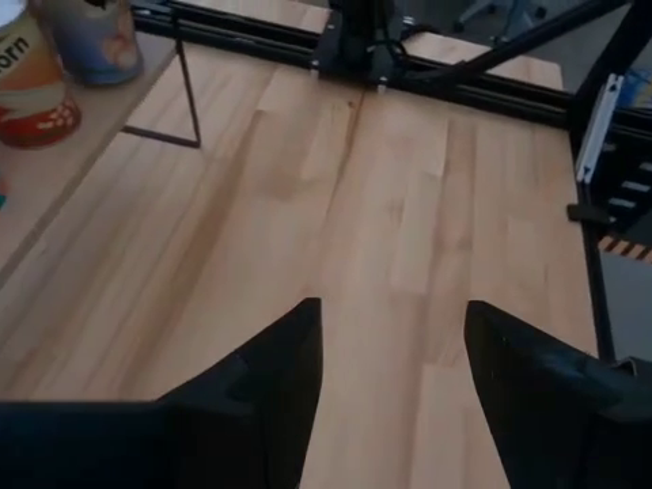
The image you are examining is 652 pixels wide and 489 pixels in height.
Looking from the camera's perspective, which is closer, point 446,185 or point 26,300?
point 26,300

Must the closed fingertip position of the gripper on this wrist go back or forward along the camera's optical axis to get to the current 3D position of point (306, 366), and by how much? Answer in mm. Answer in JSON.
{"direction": "back", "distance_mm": 23}

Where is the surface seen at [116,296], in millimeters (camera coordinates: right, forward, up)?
(-216, 472, -54)

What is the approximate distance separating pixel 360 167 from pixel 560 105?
0.373 meters

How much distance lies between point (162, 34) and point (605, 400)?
2.698ft

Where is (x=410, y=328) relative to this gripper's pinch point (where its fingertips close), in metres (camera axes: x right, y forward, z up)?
(0.074, 0.365, -0.071)

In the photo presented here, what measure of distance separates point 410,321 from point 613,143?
0.489 m

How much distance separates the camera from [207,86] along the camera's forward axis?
0.672 meters

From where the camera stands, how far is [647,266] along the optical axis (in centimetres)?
166.3

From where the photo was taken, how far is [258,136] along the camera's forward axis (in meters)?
0.619

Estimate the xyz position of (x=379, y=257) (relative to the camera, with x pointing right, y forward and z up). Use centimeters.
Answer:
(6.5, 52.2, -1.5)

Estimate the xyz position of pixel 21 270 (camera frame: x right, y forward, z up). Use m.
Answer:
(-0.316, 0.481, -0.028)

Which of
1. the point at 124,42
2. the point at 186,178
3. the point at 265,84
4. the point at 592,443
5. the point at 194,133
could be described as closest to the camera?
the point at 592,443

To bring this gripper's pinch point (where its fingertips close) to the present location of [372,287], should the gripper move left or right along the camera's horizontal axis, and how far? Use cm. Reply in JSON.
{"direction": "right", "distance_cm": 3.5}

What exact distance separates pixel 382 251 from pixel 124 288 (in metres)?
0.285

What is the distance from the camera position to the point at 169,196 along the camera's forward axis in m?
0.551

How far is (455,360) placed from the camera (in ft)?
1.494

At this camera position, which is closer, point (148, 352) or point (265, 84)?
point (148, 352)

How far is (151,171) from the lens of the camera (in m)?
0.570

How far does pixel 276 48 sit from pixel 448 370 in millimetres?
564

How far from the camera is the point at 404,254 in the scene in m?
0.527

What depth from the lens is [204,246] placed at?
51.4 cm

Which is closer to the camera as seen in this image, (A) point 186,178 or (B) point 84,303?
(B) point 84,303

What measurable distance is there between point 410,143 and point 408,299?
25.8 cm

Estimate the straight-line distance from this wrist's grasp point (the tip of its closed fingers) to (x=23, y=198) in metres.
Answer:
0.349

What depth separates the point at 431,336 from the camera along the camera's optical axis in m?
0.470

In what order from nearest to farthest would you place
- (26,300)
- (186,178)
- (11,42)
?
(11,42), (26,300), (186,178)
